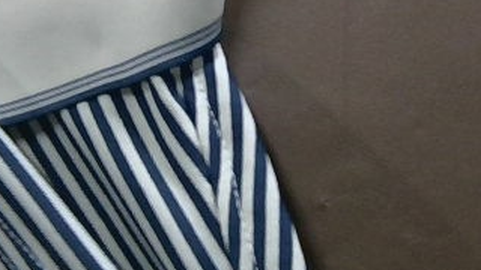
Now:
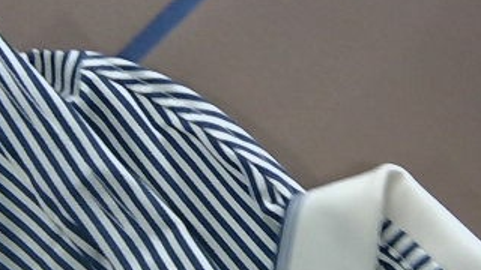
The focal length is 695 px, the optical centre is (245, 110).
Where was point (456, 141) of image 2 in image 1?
out of view
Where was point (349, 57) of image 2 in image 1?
out of view
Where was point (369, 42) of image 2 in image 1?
out of view
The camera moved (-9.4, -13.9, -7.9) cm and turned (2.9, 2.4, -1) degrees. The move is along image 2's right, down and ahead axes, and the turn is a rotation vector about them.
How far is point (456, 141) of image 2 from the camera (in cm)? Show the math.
Match in image 1: out of view, so can't triangulate
Depth by eye ≈ 28.3 cm
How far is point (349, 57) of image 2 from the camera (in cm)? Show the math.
Match in image 1: out of view, so can't triangulate
Depth by eye ≈ 29.4 cm
